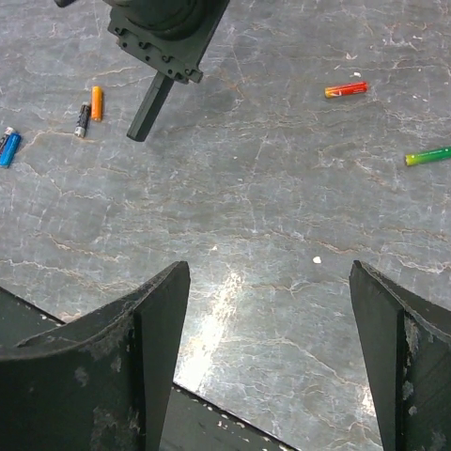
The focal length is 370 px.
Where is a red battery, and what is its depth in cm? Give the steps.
Position in the image: (346, 89)
Edges: (324, 93), (367, 86)
Span in pixels = sqrt((367 - 324)^2 + (93 - 86)^2) = 44 px
Real span ≈ 4.3 cm
Depth = focal length * real span / span in pixels = 370 * 4.3 / 44 = 36.2 cm
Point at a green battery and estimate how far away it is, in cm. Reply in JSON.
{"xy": [429, 155], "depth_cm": 33.8}
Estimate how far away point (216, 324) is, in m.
0.333
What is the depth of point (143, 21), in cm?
22.8
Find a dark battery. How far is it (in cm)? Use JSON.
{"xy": [83, 119], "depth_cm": 41.8}
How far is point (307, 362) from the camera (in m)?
0.311
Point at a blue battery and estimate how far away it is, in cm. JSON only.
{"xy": [7, 147], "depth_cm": 42.2}
